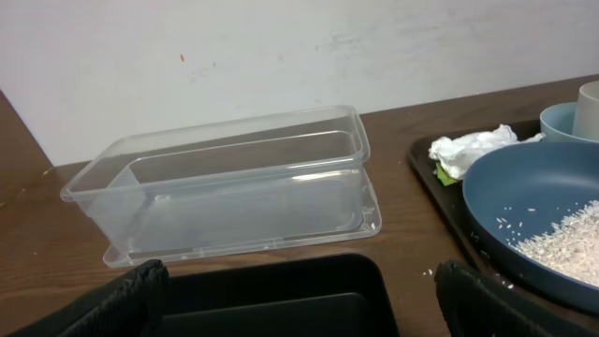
### For a narrow frame that holds only half the photo, right or left, which half should go in so the part of the light blue bowl at pixel (558, 113) is included?
Right.

### Mirror this picture across its vertical midline: is the light blue bowl at pixel (558, 113) now right or left of centre?
Left.

